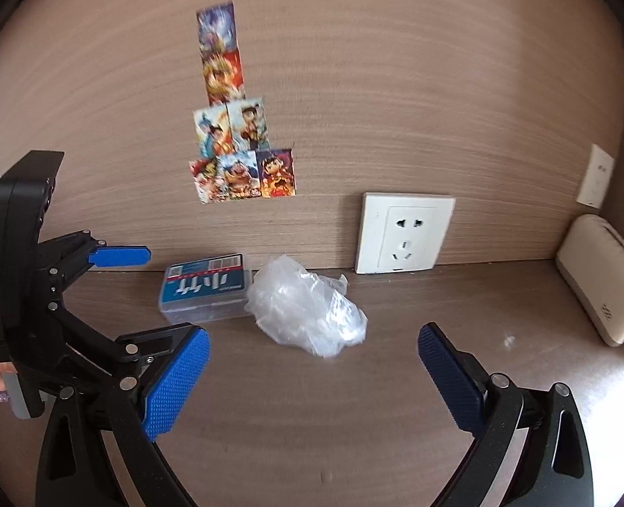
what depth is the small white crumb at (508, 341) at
0.174 m
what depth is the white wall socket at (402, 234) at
0.218 m
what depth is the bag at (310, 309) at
0.142 m
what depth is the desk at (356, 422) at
0.140 m
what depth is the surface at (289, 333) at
0.162 m
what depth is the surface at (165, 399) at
0.066 m
